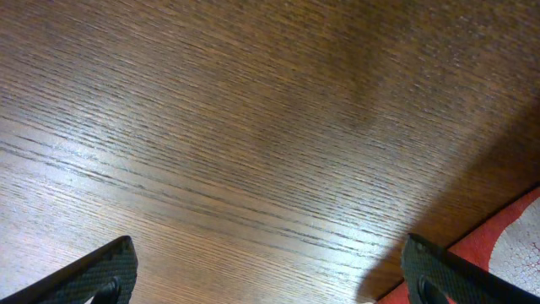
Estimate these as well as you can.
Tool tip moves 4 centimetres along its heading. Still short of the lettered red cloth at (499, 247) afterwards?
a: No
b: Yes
a

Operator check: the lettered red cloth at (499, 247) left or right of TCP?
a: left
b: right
b

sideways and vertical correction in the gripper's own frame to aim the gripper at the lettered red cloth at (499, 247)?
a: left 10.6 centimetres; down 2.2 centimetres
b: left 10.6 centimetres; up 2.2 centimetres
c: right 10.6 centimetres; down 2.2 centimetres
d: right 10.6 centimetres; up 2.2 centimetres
c

